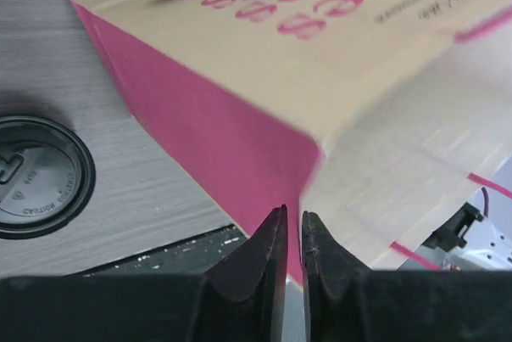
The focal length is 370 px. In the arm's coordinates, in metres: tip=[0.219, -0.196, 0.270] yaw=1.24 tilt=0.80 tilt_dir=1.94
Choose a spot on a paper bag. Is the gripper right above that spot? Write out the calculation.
Paper bag: pixel (308, 92)
Where the gripper would land: (124, 109)
Error right in the picture ~ 0.001 m
Error up in the picture ~ 0.051 m
Picture right, in the arm's axes = (cos(yaw), sin(yaw)) = (cos(1.24), sin(1.24)) = (0.325, 0.946)
Picture up, in the arm's axes = (-sin(yaw), cos(yaw)) = (-0.946, 0.325)
Move = error right * picture right + error up * picture up = 0.001 * (0.325, 0.946) + 0.051 * (-0.946, 0.325) = (-0.048, 0.018) m
Goal = tip + move = (0.219, -0.196) + (-0.048, 0.018) = (0.171, -0.178) m
Distance to move = sqrt((-0.048)**2 + 0.018**2) = 0.051 m
Lined up (within 0.02 m)? 0.051 >= 0.02, so no
